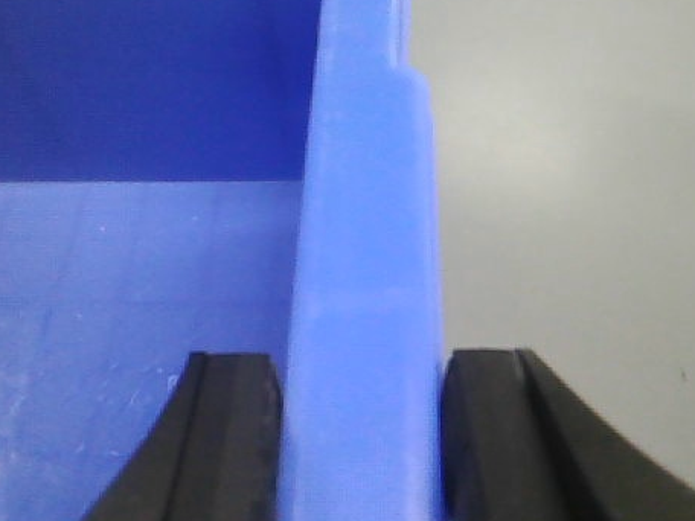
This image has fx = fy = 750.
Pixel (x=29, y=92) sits 0.257 meters from the camera.
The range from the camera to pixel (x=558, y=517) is 0.086 meters.
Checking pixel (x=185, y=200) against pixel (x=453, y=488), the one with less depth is pixel (x=453, y=488).
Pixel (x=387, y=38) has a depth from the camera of 0.158 meters.
